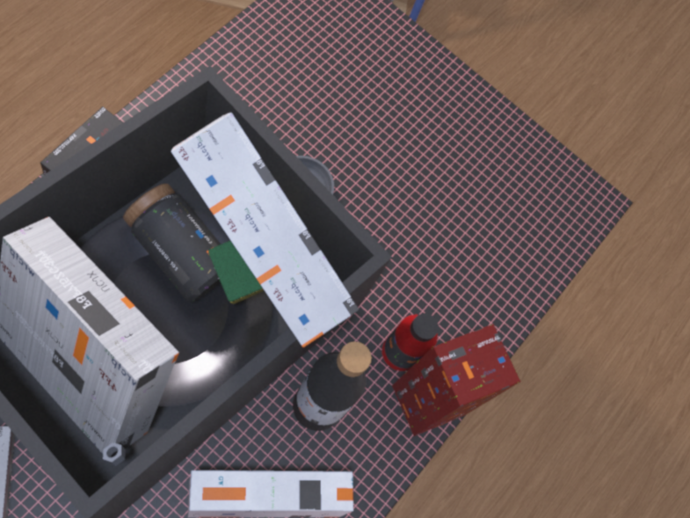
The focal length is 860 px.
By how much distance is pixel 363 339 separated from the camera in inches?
42.09

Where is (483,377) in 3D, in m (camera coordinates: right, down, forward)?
(0.143, 0.122, 0.885)

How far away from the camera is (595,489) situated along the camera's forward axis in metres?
1.91

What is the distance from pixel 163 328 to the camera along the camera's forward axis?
102.0 centimetres

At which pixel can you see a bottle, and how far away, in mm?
(331, 387), 868 mm

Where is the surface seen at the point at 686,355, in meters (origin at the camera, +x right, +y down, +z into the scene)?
(0.822, 0.233, 2.076)

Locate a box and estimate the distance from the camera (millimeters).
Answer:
[80,336], 831 millimeters

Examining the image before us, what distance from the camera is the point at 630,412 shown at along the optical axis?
199.6 cm

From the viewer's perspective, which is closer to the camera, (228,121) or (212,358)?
(228,121)

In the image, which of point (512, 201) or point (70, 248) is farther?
point (512, 201)

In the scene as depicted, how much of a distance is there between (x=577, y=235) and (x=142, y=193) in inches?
22.98

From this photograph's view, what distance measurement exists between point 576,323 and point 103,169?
139.8 centimetres

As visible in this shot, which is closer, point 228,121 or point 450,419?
point 228,121

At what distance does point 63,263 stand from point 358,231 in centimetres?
30.5

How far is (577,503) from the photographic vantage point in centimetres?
189.4

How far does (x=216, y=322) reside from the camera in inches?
40.74

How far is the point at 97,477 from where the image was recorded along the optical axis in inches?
37.44

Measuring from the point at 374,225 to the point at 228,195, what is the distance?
384 millimetres

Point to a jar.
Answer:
(175,240)

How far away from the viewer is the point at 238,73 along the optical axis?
1172 millimetres
